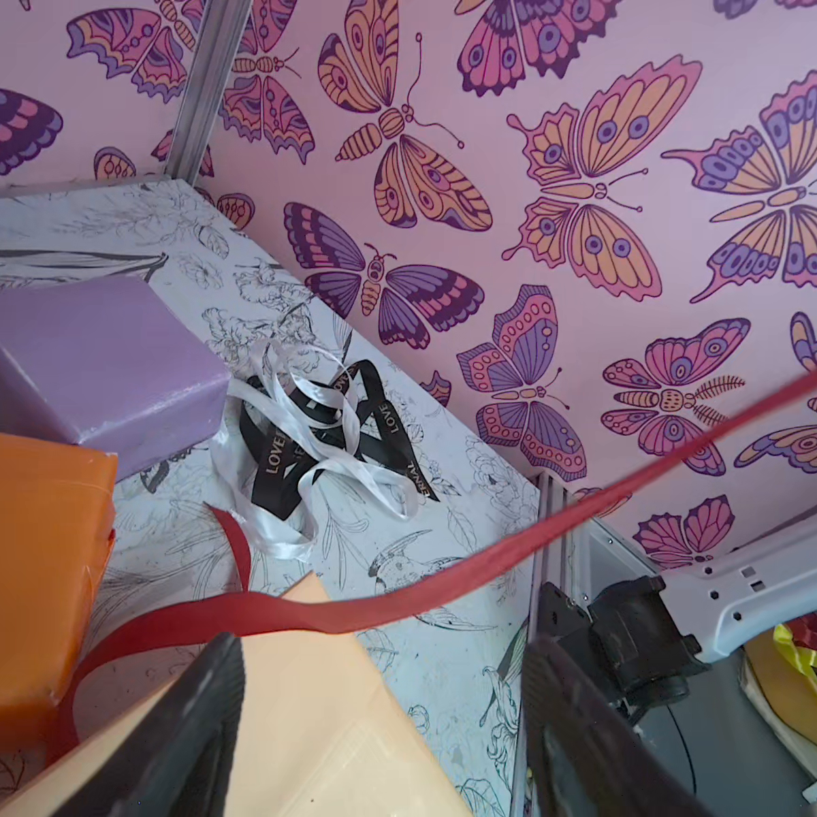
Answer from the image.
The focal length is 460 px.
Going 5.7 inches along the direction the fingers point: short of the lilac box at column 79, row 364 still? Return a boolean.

True

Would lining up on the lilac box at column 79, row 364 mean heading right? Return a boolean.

False

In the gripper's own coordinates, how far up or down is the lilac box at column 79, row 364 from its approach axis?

1.3 inches down

